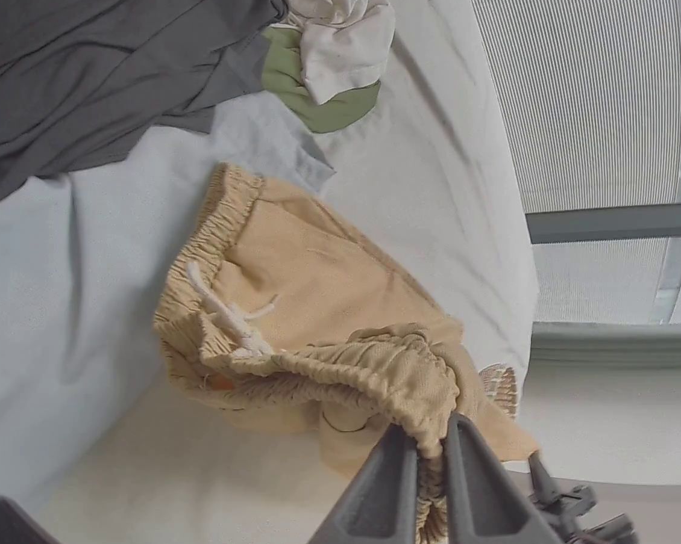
> Find the depth of the spot at 463,293.
The depth of the spot at 463,293 is 604 mm.
> How far does the spot at 266,62 lie from the point of view of this shot?
The depth of the spot at 266,62 is 239 mm.
> How much more remote from the camera is the spot at 536,27 than the spot at 419,70?
The depth of the spot at 536,27 exceeds that of the spot at 419,70 by 307 mm.
> Give an estimate of the distance between the spot at 419,70 and the spot at 210,494.
The vector from the spot at 419,70 to the spot at 210,494 has a length of 602 mm.
> So how far is the spot at 536,27 from the spot at 182,147?
The distance from the spot at 536,27 to the spot at 182,147 is 1215 mm.
> Estimate, in the real 3D scene, the distance from the spot at 463,293 to the spot at 266,62.
From the spot at 463,293 to the spot at 266,62 it is 535 mm.
